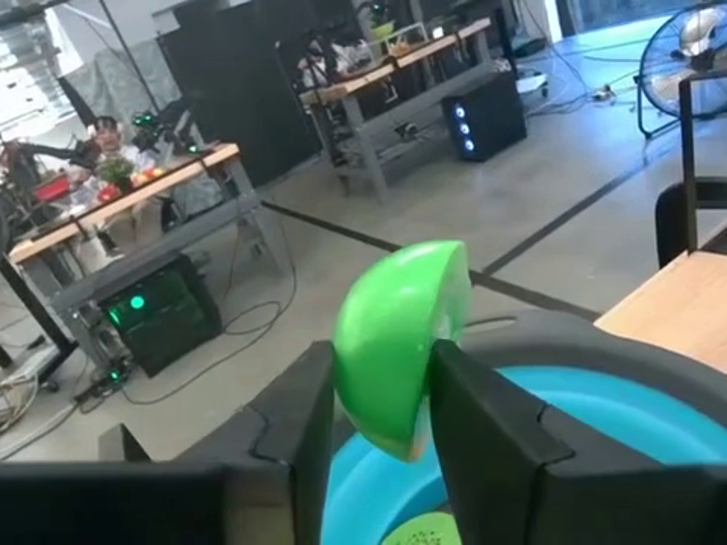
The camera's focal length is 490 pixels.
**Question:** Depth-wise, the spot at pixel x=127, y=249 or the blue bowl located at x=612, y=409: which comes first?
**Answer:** blue bowl located at x=612, y=409

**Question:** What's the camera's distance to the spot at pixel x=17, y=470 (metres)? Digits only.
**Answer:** 0.03

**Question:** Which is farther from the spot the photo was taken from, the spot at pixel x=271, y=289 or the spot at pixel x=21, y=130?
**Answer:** spot at pixel x=21, y=130

